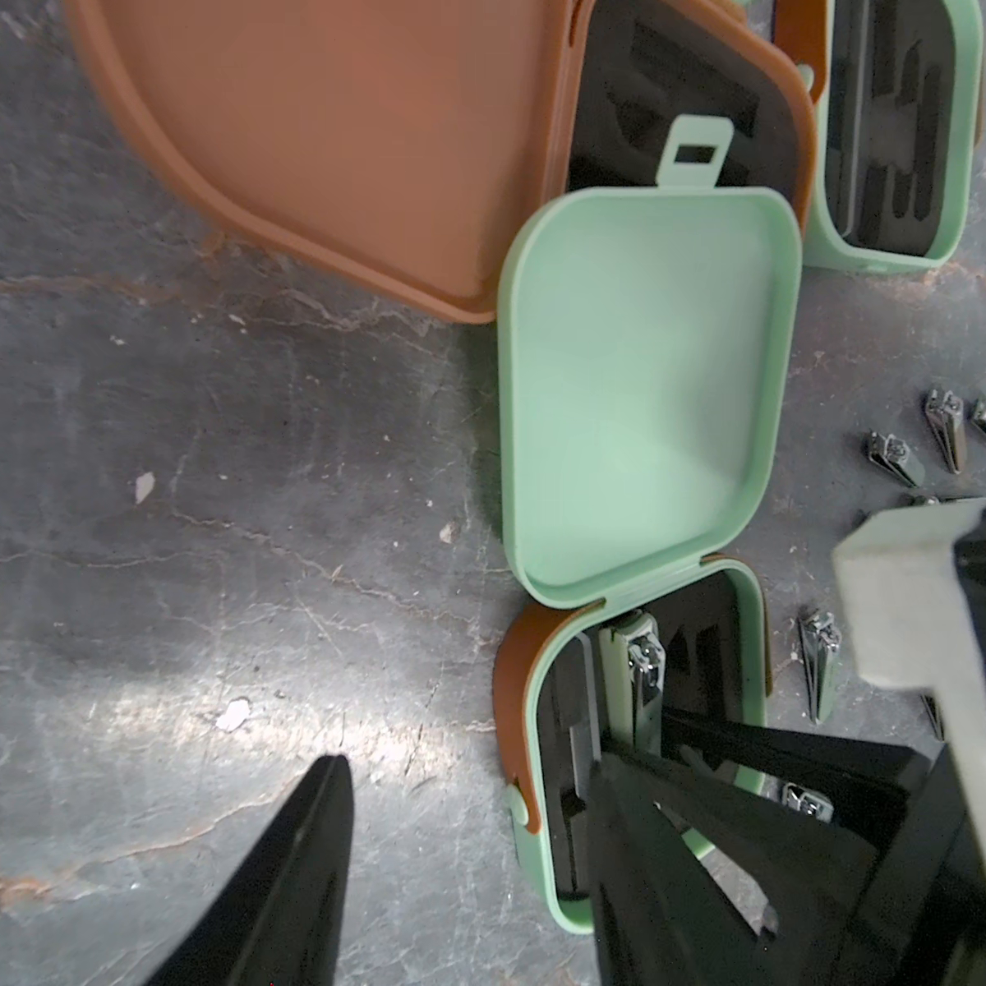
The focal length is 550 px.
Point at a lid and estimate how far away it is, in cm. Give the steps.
Position in the image: (647, 306)
Opposite edges: (649, 189), (649, 586)
Size in pixels = 586 - 189 = 397 px
Actual size ~ 10.9 cm
Distance = focal length * actual size / size in pixels = 550 * 10.9 / 397 = 15.1 cm
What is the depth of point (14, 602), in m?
0.119
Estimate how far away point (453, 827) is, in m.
0.177
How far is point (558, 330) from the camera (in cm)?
13.9
